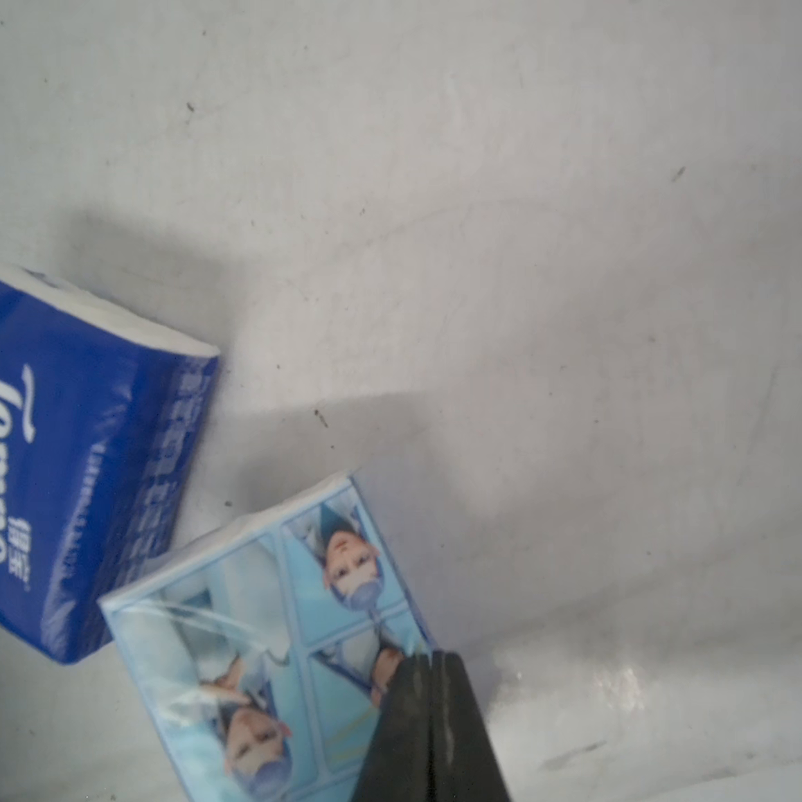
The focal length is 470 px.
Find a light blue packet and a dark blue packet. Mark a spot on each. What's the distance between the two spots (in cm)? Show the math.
Light blue packet: at (251, 647), depth: about 8.3 cm
Dark blue packet: at (56, 460), depth: about 9.9 cm
Difference across the image: about 5.6 cm
Depth difference = 9.9 - 8.3 = 1.6 cm
Distance = sqrt(difference across the image^2 + depth difference^2) = sqrt(5.6^2 + 1.6^2) = 5.8 cm
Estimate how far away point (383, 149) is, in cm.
10.7
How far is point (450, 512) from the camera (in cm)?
11.3
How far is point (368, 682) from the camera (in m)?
0.083
